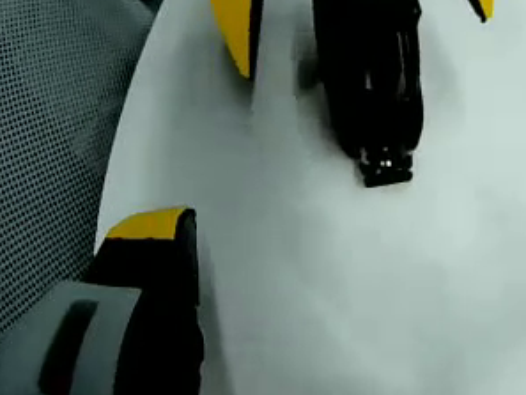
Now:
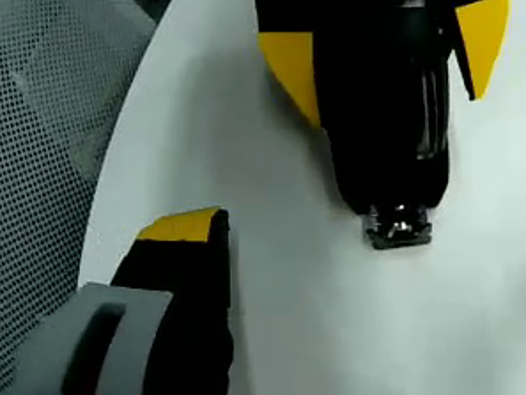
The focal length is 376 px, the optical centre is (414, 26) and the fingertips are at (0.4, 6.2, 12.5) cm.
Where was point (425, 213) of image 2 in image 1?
[406, 152]
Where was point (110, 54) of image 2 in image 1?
[113, 46]
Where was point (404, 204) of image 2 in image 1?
[390, 150]
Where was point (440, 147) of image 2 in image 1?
[414, 92]
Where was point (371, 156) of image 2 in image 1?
[361, 106]
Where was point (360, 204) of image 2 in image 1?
[352, 147]
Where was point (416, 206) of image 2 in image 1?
[398, 147]
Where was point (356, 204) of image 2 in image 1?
[349, 147]
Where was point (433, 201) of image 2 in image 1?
[411, 142]
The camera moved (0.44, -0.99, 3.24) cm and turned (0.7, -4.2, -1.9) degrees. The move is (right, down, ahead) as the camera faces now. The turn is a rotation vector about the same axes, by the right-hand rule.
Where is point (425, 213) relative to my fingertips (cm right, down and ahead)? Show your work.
Match in image 1: (406, 152)
Lens distortion: too large to triangulate
Depth by eye ≈ 13.8 cm
Right of the camera ≈ 0.5 cm
Down from the camera ≈ 7.5 cm
Offset = (right, down, depth) - fingertips = (0.5, 7.5, 13.8) - (0.4, 6.2, 12.5) = (0.1, 1.3, 1.3) cm
Between the fingers? maybe
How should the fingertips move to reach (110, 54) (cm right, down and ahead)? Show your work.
Match in image 1: (113, 46)
Lens distortion: large, but it mostly cancels out here
Without the rotation = (113, 46) rotated by (-0.7, 4.2, 1.9) degrees = (155, 40)
Shift in x = 155 - 110 = 45 px
Pixels from centre = 155 - 414 = -259 px
Depth = (focal length · move right - pixels from centre · move ahead) / shift = (376 · 0.44 - (-259) · 3.24) / 45 = (165.44 - (-839.16)) / 45 = 1004.6 / 45 = 22.3 cm
Right of the camera ≈ -23.8 cm
Down from the camera ≈ 2.2 cm
Offset = (right, down, depth) - fingertips = (-23.8, 2.2, 22.3) - (0.4, 6.2, 12.5) = (-24.2, -4.0, 9.8) cm
Between the fingers? no
